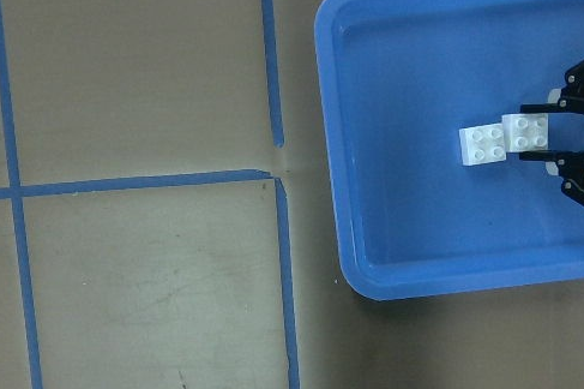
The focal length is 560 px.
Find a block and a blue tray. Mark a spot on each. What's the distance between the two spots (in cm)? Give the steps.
Block: pixel (482, 147), depth ≈ 47.4 cm
Blue tray: pixel (427, 57), depth ≈ 48.7 cm
Offset across the image ≈ 9.1 cm
Depth offset = 48.7 - 47.4 = 1.3 cm
Distance = sqrt(offset across the image^2 + depth offset^2) = sqrt(9.1^2 + 1.3^2) = 9.2 cm
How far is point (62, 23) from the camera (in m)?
0.49
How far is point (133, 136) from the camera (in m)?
0.50
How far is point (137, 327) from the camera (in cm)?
51.5
